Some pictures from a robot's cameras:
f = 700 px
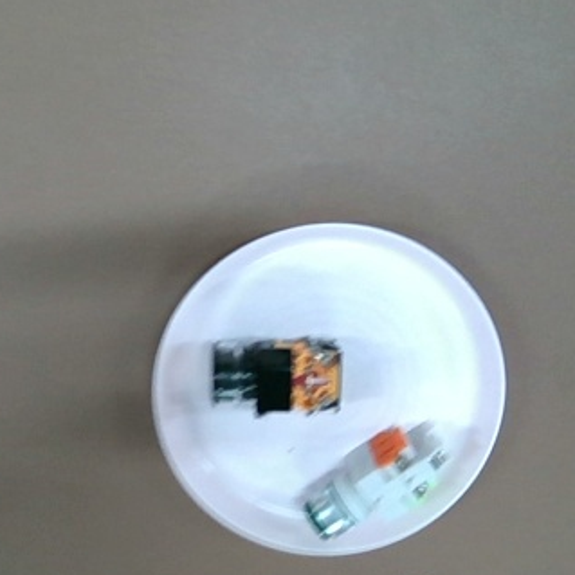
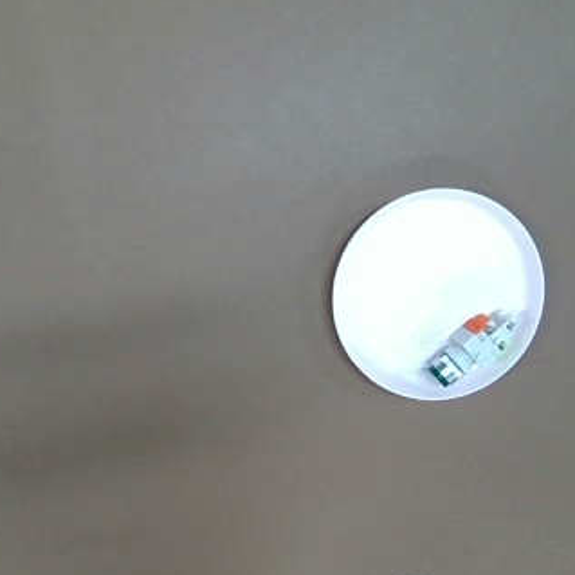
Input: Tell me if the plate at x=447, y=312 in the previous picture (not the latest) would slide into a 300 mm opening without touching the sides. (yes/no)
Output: yes
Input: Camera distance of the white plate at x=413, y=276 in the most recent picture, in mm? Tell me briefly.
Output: Maybe 613 mm.
